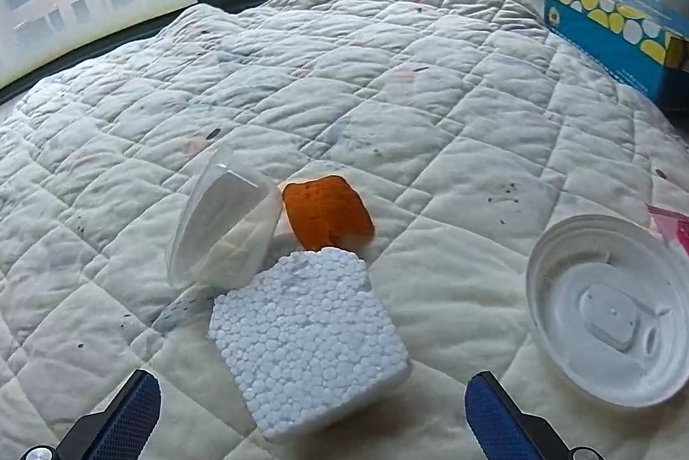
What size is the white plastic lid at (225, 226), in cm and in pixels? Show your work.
True size: about 5.2 cm
Edges: (205, 282), (248, 168)
Apparent size = sqrt((248 - 205)^2 + (282 - 168)^2) = 122 px
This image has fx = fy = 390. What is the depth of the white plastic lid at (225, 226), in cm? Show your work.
Depth = focal length * true size / apparent size = 390 * 5.2 / 122 = 16.6 cm
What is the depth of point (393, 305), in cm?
16.7
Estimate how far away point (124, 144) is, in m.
0.293
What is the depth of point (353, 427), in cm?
13.7
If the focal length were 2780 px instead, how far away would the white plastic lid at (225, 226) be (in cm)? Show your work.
Depth = focal length * true size / apparent size = 2780 * 5.2 / 122 = 118.5 cm
